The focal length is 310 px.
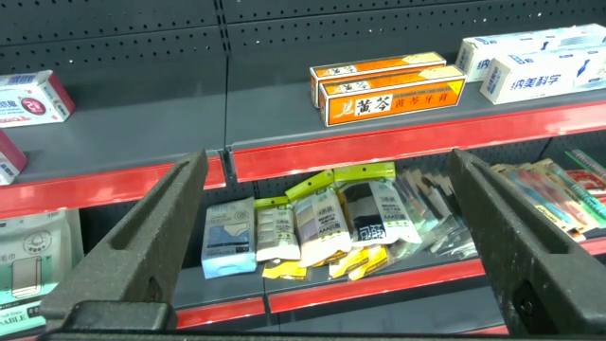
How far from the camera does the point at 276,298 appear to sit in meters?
0.743

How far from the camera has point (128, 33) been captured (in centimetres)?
54.2

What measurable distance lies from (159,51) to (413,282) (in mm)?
823

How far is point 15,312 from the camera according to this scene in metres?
0.612

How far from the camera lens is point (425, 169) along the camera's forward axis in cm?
96.6

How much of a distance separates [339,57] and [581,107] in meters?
0.366

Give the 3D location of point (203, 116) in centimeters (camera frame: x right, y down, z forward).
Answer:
(-14.5, -7.8, 44.9)

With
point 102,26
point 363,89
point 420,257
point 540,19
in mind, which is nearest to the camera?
point 363,89

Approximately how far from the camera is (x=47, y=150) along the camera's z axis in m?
0.410

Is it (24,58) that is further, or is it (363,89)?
(24,58)

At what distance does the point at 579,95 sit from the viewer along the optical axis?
1.430ft

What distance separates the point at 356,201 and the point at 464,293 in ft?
1.467

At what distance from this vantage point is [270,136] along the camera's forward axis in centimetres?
40.6

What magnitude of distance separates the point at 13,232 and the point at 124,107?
46.7 cm

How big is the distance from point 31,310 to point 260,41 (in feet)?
2.284

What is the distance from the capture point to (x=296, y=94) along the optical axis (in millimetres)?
479

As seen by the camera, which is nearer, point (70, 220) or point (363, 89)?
point (363, 89)

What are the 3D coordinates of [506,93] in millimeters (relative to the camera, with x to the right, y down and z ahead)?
(274, -104, 421)

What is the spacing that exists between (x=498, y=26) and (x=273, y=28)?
1.601ft

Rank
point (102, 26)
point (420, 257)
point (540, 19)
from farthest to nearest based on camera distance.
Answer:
point (420, 257)
point (540, 19)
point (102, 26)

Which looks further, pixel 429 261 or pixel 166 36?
pixel 429 261

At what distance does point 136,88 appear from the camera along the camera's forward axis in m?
0.510

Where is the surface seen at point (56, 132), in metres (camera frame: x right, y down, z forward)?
(-0.350, -0.054, 0.435)
